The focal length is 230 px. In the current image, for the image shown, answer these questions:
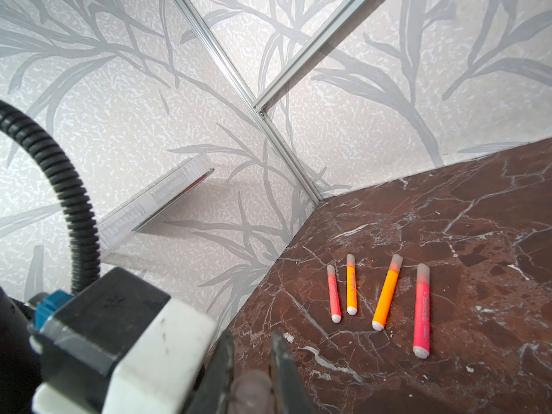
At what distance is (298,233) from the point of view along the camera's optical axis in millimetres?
777

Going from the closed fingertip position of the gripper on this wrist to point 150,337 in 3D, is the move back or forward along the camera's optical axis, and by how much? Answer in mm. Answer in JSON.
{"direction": "back", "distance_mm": 26}

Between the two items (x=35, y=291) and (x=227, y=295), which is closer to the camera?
(x=35, y=291)

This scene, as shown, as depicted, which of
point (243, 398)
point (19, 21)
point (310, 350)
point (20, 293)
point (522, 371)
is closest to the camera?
point (243, 398)

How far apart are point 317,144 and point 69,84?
707mm

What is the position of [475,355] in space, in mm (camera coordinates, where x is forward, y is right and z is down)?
(274, 209, 147)

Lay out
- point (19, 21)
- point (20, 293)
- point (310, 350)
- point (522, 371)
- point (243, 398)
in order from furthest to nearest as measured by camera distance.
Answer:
point (19, 21)
point (20, 293)
point (310, 350)
point (522, 371)
point (243, 398)

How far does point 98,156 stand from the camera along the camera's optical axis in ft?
1.78

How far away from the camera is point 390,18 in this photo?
503 mm

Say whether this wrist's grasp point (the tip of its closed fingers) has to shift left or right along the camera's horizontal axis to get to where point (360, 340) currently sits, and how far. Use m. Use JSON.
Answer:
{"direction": "right", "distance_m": 0.134}

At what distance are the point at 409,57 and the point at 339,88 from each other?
160 millimetres

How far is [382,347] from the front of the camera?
33.3 centimetres

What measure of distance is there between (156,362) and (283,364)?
1.45 inches

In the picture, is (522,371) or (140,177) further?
(140,177)

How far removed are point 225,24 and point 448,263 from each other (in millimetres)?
802

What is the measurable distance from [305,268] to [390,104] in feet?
1.40

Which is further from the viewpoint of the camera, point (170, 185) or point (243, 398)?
point (170, 185)

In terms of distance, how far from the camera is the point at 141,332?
6.7 cm

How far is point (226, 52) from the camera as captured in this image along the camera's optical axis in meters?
0.76

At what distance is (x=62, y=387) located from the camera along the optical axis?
0.07m

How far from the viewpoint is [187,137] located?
2.246 ft

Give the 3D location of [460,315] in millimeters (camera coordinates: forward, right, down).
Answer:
(312, 221, 123)

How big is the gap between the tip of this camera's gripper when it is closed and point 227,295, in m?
0.64

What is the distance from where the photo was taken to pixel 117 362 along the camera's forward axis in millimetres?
59

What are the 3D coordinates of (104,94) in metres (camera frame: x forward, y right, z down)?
(0.570, -0.457, -0.281)

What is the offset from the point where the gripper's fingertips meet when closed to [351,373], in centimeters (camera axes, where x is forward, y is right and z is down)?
(23.7, 11.3, 16.1)

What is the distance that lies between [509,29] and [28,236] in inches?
38.57
